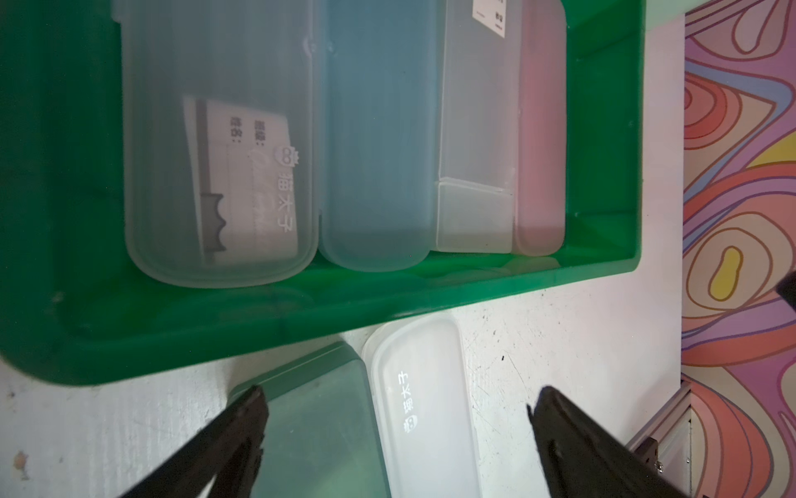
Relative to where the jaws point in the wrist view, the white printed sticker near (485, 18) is 132 millimeters up.
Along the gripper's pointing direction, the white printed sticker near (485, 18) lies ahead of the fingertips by 173 millimeters.
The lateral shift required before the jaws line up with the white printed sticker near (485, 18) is 59 millimeters to the right.
